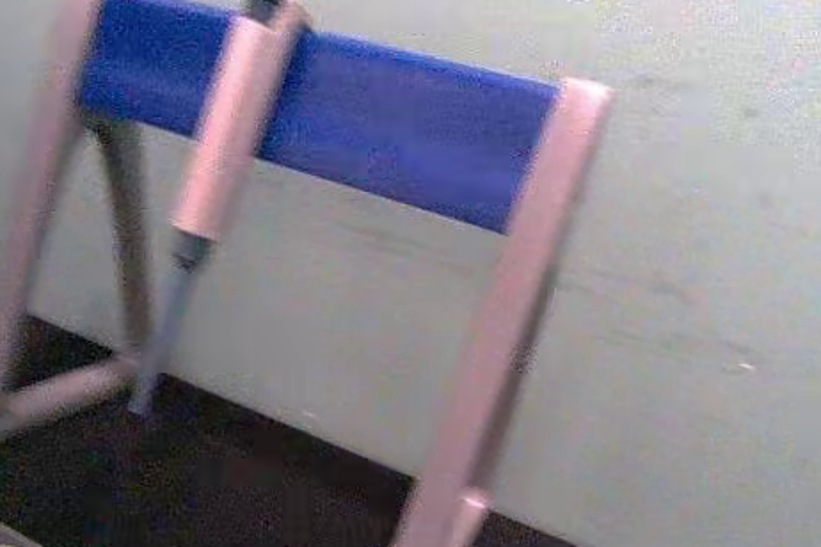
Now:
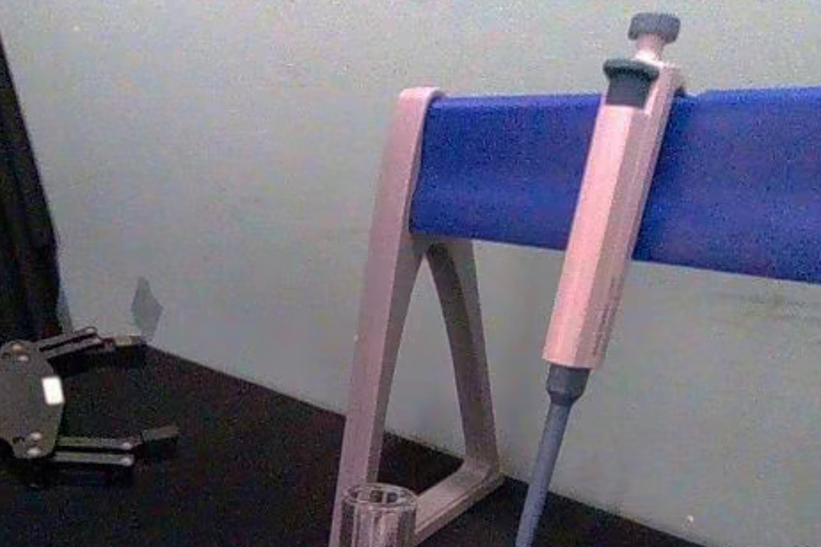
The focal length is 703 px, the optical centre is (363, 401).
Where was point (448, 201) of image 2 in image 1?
[116, 81]
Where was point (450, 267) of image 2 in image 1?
[115, 151]
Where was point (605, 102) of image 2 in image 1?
[241, 14]
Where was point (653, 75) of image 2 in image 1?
[281, 2]
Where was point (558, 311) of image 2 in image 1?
[191, 186]
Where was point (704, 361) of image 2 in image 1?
[331, 279]
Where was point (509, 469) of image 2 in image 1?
[165, 367]
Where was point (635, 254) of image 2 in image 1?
[261, 153]
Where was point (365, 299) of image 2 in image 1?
[24, 160]
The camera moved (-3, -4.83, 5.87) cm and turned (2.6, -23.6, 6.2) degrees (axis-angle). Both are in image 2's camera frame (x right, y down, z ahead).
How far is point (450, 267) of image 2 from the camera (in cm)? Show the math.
In image 1: (115, 151)
Lens distortion: small
With the camera's turn undone = (115, 151) rotated by (-2.6, 23.6, -6.2) degrees = (393, 211)
Disparity in x = 393 − 450 = -57 px
Pixels from centre = 393 − 363 = 30 px
Depth = (focal length × move right − pixels from centre × move ahead) / disparity = (703 × (-3) − 30 × 5.87) / (-57) = (-2109 − 176.1) / (-57) = -2285.1 / (-57) = 40.1 cm
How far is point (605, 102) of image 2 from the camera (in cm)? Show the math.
In image 1: (241, 14)
Lens distortion: small
With the camera's turn undone = (241, 14) rotated by (-2.6, 23.6, -6.2) degrees = (495, 53)
Disparity in x = 495 − 605 = -110 px
Pixels from centre = 495 − 363 = 132 px
Depth = (focal length × move right − pixels from centre × move ahead) / disparity = (703 × (-3) − 132 × 5.87) / (-110) = (-2109 − 774.84) / (-110) = -2883.84 / (-110) = 26.2 cm
